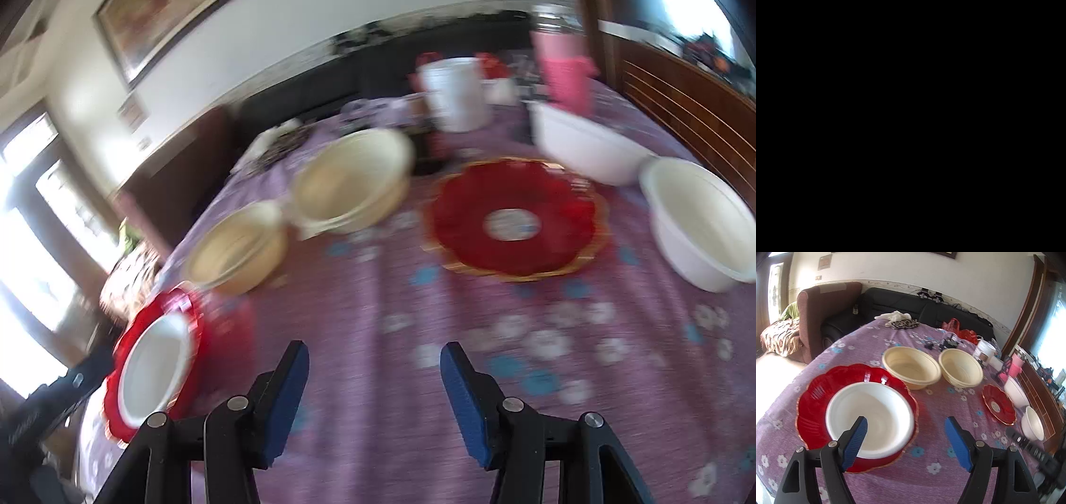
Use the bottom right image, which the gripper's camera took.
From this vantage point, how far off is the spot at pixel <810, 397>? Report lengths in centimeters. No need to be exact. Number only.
16

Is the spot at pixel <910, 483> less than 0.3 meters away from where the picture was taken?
yes

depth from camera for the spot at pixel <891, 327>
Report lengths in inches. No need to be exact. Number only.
21

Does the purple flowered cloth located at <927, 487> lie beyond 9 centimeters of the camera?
yes

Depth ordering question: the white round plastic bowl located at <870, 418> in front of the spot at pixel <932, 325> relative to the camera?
yes

